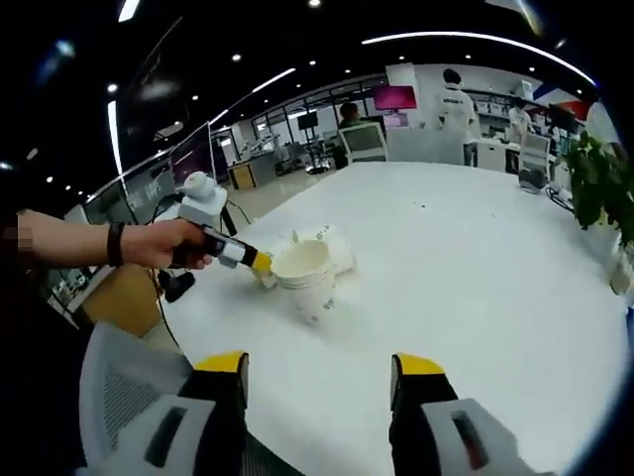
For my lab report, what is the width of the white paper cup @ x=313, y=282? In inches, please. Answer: 2.5 in
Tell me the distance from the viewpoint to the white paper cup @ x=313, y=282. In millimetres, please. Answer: 229 mm
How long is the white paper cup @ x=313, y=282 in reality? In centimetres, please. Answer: 9.5 cm
